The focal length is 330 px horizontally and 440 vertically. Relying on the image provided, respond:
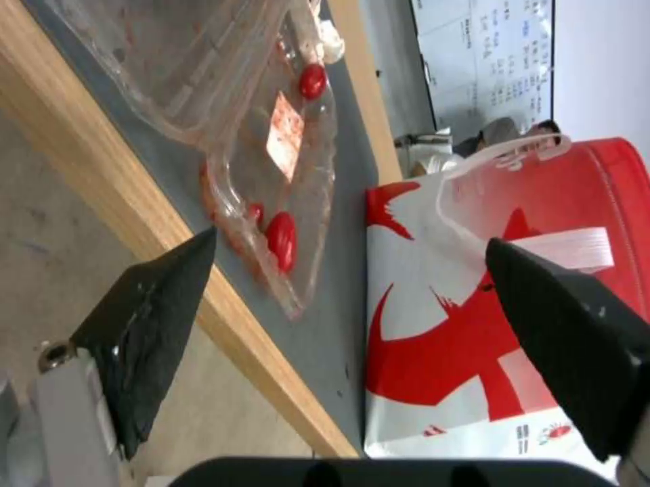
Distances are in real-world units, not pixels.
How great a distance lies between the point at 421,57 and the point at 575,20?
3.426 feet

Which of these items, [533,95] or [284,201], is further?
[533,95]

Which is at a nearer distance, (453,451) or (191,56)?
(191,56)

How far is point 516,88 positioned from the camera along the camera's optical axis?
2.671m

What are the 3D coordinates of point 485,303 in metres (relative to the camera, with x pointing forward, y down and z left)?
(0.303, 0.042, -0.150)

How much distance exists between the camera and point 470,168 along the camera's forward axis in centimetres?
36.6

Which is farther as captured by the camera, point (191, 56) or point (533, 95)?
point (533, 95)

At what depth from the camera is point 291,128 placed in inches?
10.86

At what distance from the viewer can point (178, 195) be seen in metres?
0.168

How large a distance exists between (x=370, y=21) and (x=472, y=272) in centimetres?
288.7

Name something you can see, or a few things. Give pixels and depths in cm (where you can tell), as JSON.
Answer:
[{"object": "takeout bag", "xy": [501, 317]}, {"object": "tray", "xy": [271, 155], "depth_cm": 24.6}]

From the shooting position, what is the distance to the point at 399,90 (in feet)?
10.216

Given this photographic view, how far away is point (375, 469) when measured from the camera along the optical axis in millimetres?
49

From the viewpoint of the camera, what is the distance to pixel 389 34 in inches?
111.88

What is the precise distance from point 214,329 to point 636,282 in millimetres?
310

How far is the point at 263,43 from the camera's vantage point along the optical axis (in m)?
0.219

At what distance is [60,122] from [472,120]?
3278 mm

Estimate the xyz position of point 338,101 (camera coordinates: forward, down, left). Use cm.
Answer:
(45.4, -14.7, -2.0)
